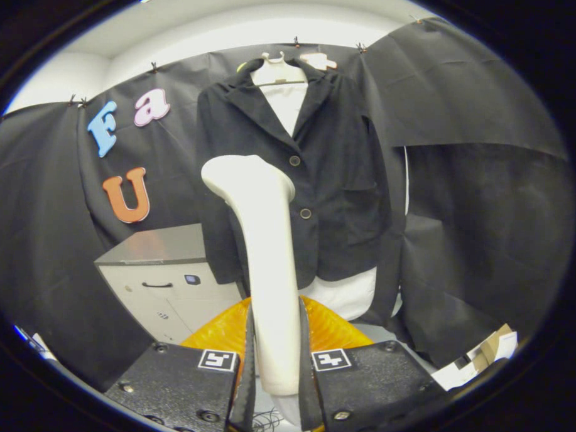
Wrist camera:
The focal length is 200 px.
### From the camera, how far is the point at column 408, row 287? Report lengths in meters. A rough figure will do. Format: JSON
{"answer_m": 0.84}

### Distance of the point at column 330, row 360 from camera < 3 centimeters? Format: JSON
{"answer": false}

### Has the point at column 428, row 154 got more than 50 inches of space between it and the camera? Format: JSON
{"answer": false}

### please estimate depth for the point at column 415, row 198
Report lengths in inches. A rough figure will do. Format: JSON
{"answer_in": 32}

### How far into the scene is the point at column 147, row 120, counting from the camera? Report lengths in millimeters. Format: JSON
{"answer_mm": 617}

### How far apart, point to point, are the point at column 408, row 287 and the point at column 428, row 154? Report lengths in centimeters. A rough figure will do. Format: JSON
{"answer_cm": 74}

